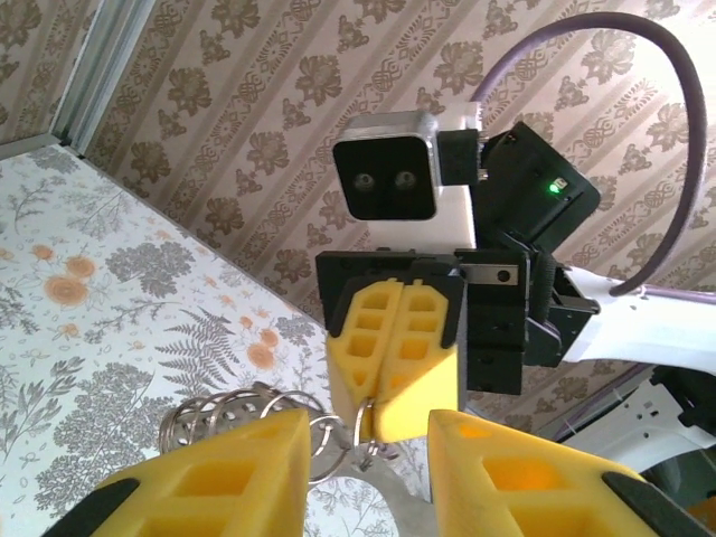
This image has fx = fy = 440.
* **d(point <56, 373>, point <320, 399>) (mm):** 316
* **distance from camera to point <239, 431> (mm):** 80
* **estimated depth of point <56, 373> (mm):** 399
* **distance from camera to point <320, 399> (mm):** 604
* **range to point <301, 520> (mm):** 84
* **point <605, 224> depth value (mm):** 677
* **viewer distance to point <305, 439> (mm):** 89
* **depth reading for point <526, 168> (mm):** 246
